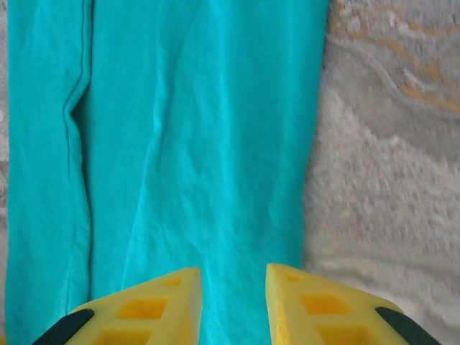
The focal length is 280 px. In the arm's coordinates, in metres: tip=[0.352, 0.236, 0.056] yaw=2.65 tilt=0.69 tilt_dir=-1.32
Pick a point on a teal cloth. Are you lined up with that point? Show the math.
Teal cloth: pixel (195, 144)
Going straight down, the gripper lands at: (270, 256)
Error right in the picture: about -0.037 m
Error up in the picture: about 0.052 m
Picture right, in the arm's axes = (cos(yaw), sin(yaw)) = (cos(2.65), sin(2.65)) = (-0.882, 0.472)
Picture up, in the arm's axes = (-sin(yaw), cos(yaw)) = (-0.472, -0.882)
Move = error right * picture right + error up * picture up = -0.037 * (-0.882, 0.472) + 0.052 * (-0.472, -0.882) = (0.008, -0.063) m
Target = tip + move = (0.352, 0.236) + (0.008, -0.063) = (0.360, 0.173) m
Distance to move = sqrt(0.008^2 + (-0.063)^2) = 0.064 m
Lined up (within 0.02 m)? 0.064 >= 0.02, so no
